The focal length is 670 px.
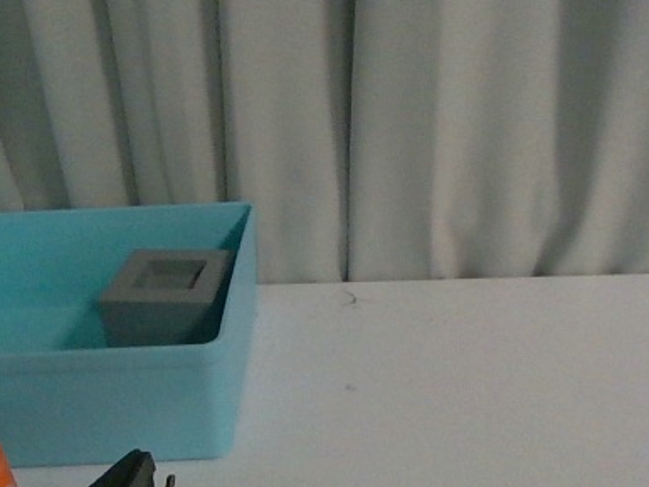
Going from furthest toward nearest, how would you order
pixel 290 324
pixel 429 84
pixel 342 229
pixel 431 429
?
pixel 342 229 → pixel 290 324 → pixel 429 84 → pixel 431 429

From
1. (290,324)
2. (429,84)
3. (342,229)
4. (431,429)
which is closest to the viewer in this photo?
(431,429)

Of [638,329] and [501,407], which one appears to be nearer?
[501,407]

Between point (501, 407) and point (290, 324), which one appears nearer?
point (501, 407)

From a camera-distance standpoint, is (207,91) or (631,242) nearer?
(207,91)

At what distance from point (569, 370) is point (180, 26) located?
0.430 metres

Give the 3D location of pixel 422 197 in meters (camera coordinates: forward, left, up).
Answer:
(0.643, -0.094, 0.043)

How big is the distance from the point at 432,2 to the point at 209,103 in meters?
0.210

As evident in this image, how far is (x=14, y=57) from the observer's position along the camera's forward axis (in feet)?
1.989

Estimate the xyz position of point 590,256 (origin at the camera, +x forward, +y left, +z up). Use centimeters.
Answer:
(68.2, -27.4, -1.3)

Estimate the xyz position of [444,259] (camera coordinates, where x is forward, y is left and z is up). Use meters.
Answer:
(0.688, -0.124, -0.017)

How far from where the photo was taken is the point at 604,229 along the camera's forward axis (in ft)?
2.172

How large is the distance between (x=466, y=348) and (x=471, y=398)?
0.070m

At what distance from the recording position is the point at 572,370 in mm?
548

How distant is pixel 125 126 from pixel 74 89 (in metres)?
0.056

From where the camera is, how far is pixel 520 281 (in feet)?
2.251

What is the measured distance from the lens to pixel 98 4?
1.905 feet

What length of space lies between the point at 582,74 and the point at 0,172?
53.9cm

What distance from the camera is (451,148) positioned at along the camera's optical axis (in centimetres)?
62.0

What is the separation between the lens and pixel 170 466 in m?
0.465

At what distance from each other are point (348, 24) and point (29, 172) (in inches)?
13.16

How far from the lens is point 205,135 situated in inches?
24.42

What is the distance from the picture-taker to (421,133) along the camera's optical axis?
606mm
